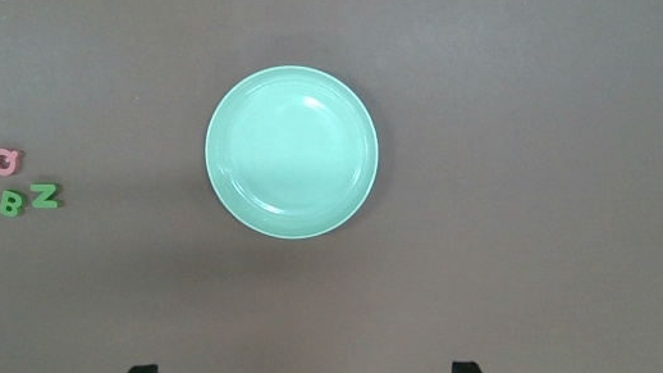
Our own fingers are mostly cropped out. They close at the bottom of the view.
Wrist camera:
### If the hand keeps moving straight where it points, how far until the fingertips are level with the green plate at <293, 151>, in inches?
Still 17.1 inches.

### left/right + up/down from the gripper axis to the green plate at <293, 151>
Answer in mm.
You'd move 38 millimeters to the left and 57 millimeters up.

